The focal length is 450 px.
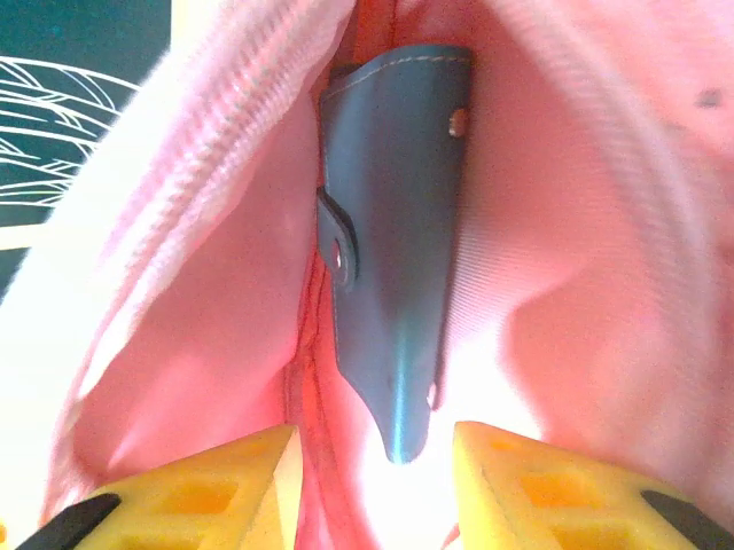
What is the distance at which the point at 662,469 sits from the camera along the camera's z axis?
0.07 meters

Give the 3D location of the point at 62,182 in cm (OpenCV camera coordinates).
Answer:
(-33.5, -10.7, 49.5)

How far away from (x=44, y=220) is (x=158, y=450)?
0.55m

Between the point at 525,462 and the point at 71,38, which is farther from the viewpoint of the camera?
the point at 71,38

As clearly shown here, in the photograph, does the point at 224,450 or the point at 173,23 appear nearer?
the point at 224,450

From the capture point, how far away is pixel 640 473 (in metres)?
0.07

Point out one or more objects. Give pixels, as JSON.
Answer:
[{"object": "dark blue-grey snap case", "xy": [396, 229]}]

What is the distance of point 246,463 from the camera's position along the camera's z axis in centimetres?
7.3

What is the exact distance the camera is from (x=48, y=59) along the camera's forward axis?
15.25 inches

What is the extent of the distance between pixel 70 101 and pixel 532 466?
508mm

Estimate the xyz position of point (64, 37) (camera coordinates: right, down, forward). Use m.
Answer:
(-0.254, -0.204, 0.378)

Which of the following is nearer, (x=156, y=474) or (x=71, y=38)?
(x=156, y=474)

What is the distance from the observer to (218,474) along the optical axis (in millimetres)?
70

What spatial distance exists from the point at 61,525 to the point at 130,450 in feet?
0.12

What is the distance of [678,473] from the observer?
0.07m

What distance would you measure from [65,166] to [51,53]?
0.430 ft

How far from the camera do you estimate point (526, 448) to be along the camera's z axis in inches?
2.99

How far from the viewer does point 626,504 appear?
2.34 inches
